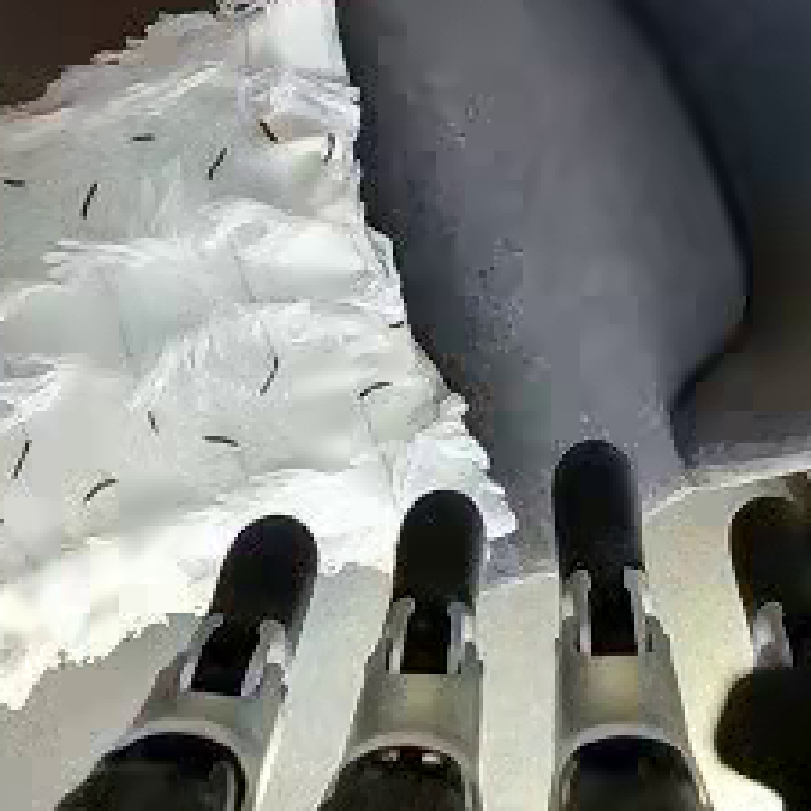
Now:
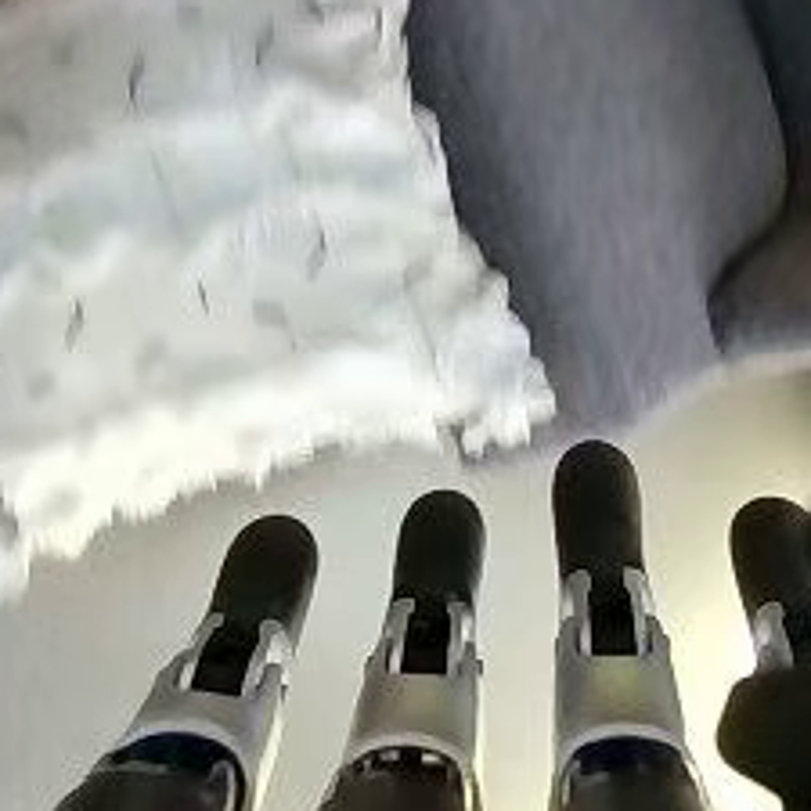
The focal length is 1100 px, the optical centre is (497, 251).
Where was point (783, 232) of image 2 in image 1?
[744, 347]
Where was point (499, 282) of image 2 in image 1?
[455, 399]
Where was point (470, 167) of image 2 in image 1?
[424, 286]
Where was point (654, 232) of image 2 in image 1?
[613, 346]
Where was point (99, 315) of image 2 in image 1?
[46, 448]
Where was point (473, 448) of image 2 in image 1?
hidden
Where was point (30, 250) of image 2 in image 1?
out of view
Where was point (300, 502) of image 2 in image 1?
hidden
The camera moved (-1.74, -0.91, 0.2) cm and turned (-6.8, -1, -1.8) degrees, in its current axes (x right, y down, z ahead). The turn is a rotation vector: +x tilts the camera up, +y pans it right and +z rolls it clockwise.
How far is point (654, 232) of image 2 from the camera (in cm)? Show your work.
In image 1: (613, 346)
Lens distortion: small
Corrected for the turn = (613, 346) rotated by (6.8, 1, 1.8) degrees = (631, 219)
Disparity in x = 631 − 654 = -23 px
Pixels from centre = 631 − 497 = 134 px
Depth = (focal length × move right − pixels from centre × move ahead) / disparity = (1100 × (-1.74) − 134 × 0.2) / (-23) = (-1914 − 26.8) / (-23) = -1940.8 / (-23) = 84.4 cm
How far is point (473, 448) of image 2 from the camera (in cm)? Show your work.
In image 1: hidden, so can't triangulate
Depth ≈ 71.5 cm
